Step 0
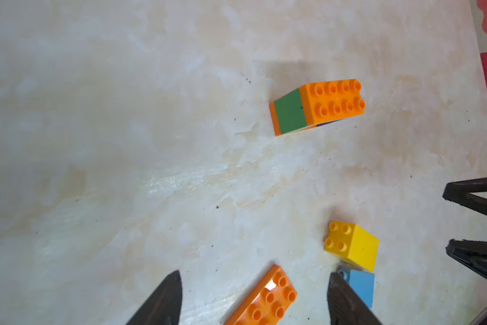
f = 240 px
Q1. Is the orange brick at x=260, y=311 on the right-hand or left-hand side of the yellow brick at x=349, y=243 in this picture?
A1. left

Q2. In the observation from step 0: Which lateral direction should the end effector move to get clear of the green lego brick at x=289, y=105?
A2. left

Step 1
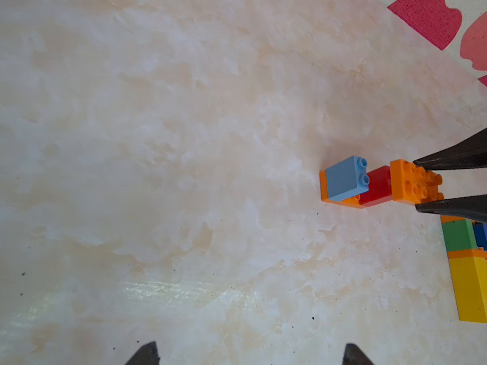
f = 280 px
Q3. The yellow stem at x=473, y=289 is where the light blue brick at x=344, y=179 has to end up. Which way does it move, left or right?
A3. right

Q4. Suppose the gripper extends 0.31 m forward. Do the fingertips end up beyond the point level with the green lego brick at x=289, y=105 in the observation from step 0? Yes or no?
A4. Yes

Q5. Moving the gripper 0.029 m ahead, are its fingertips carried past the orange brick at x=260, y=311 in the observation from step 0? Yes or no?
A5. No

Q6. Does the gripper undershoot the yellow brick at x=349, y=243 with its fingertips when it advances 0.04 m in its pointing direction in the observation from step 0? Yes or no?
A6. Yes

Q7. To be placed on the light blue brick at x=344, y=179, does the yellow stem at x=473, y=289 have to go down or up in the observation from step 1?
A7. up

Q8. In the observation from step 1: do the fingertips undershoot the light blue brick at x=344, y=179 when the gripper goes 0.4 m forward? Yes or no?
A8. No

